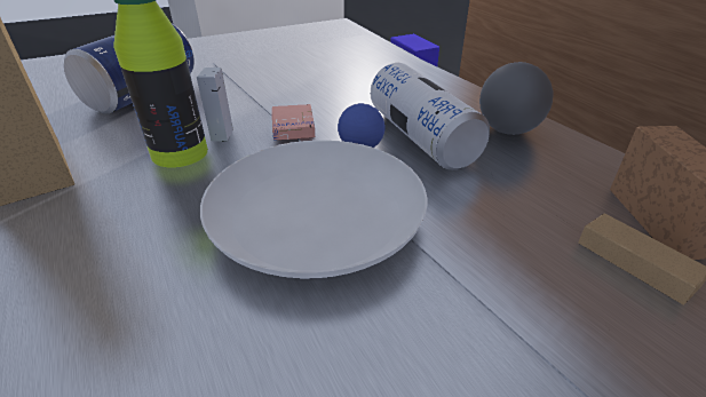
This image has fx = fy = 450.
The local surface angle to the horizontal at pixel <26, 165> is 90°.
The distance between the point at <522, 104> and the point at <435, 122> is 9 centimeters.
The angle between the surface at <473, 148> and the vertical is 0°.
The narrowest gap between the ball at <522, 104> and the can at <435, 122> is 3 centimeters.
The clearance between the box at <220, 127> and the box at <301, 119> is 4 centimeters.
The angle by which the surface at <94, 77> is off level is 89°.
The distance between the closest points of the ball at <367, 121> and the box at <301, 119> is 3 centimeters.
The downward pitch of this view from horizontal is 36°.
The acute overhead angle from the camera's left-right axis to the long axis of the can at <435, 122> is 66°.
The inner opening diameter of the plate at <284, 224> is 16 centimeters.
